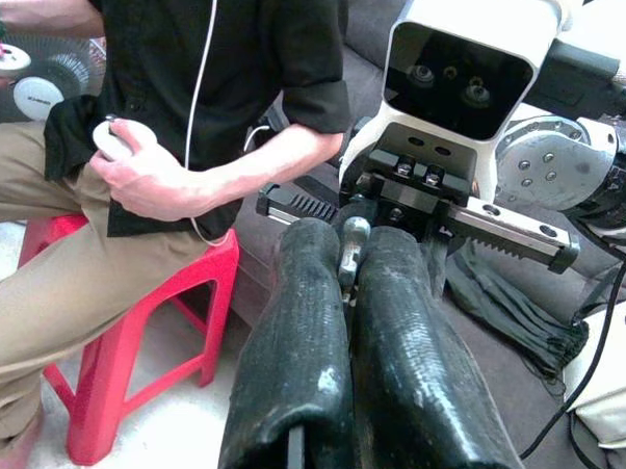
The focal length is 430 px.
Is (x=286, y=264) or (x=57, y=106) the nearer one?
(x=286, y=264)

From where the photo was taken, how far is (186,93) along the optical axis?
1.763 ft

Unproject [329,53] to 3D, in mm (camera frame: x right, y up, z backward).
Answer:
(19, 220, -511)

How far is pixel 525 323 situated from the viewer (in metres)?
0.88

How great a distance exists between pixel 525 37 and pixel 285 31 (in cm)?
42.8

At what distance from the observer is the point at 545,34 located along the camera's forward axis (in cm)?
10.9

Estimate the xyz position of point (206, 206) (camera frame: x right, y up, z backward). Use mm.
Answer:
(-127, 33, -500)

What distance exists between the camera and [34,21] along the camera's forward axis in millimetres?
630

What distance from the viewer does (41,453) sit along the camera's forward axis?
2.567 ft

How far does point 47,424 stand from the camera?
2.707 ft

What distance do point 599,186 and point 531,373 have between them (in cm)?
71.1

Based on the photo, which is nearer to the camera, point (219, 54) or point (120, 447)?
point (219, 54)

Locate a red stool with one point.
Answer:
(150,336)

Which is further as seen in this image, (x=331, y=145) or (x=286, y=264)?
(x=331, y=145)

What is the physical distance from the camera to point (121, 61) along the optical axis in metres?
0.57

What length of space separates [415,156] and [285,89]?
1.445 ft

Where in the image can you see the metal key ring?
(349,243)

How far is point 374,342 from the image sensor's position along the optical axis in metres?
0.06

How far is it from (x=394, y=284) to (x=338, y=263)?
1.5 cm
